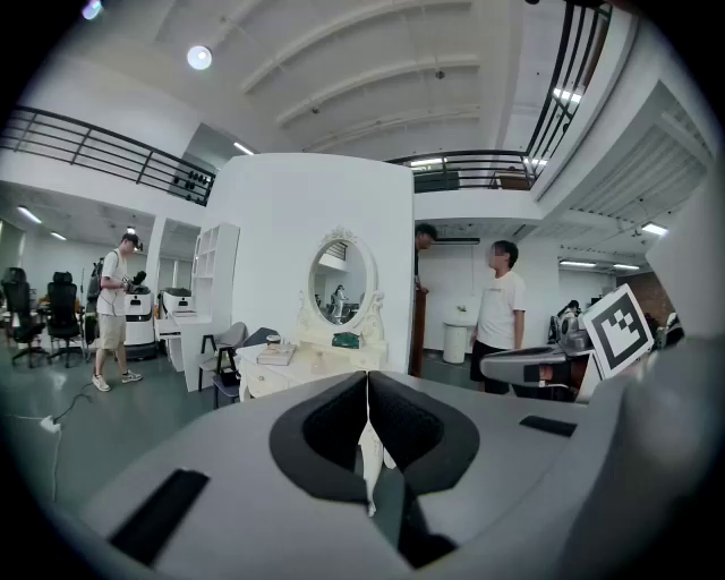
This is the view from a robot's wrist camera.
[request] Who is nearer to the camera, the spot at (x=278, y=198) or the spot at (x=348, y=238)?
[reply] spot at (x=348, y=238)
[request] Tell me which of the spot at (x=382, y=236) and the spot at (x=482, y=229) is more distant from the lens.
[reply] spot at (x=482, y=229)
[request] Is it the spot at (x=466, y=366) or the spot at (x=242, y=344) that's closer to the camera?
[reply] spot at (x=242, y=344)
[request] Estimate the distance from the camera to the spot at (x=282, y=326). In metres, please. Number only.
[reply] 1.31
